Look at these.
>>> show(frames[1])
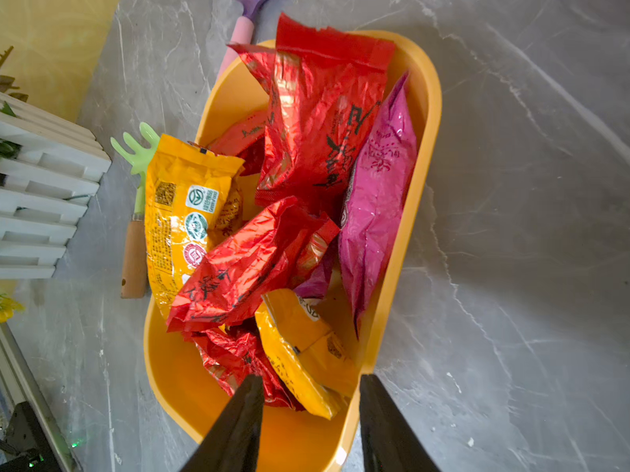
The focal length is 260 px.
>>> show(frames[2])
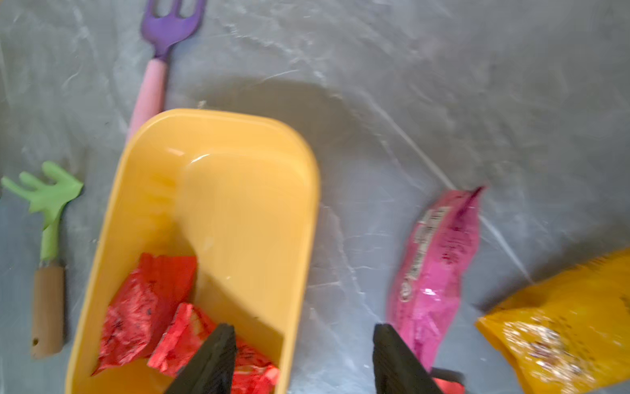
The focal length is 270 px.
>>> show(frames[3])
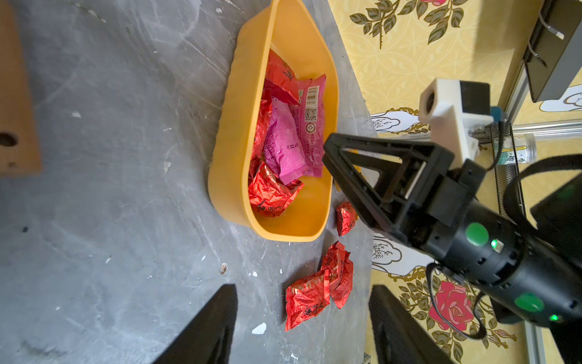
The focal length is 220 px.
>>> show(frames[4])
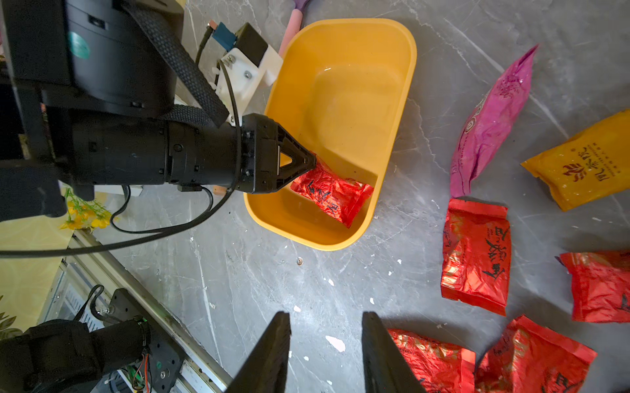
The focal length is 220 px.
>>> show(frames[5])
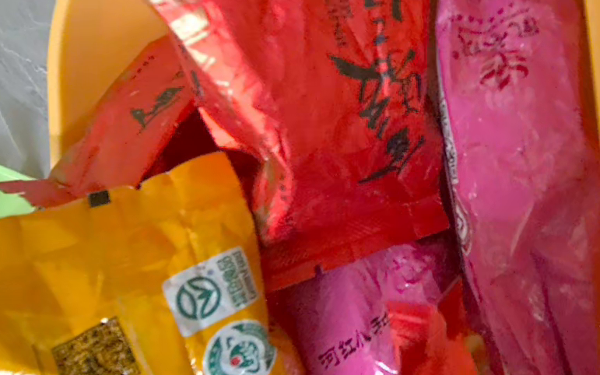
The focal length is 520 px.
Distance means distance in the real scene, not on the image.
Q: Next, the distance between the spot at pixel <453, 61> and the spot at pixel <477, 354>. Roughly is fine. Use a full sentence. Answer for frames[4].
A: Going straight from the spot at pixel <453, 61> to the spot at pixel <477, 354> covers 311 millimetres.
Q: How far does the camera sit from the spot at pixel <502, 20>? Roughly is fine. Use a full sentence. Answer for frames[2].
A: From the lens, the spot at pixel <502, 20> is about 242 millimetres away.
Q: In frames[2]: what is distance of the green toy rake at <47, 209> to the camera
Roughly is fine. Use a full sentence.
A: The camera's distance to the green toy rake at <47, 209> comes out to 285 millimetres.
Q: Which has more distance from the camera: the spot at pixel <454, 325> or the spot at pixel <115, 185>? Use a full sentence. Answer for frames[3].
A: Of the spot at pixel <115, 185> and the spot at pixel <454, 325>, the more remote from the camera is the spot at pixel <454, 325>.
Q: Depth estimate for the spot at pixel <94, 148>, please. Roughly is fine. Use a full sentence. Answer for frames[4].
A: The spot at pixel <94, 148> sits 139 millimetres from the camera.
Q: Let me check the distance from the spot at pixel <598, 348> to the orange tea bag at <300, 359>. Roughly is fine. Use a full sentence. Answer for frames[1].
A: The Euclidean distance from the spot at pixel <598, 348> to the orange tea bag at <300, 359> measures 158 millimetres.
